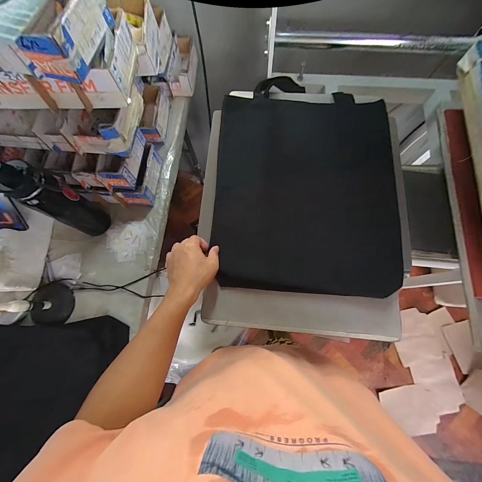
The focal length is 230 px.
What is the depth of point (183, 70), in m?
0.697
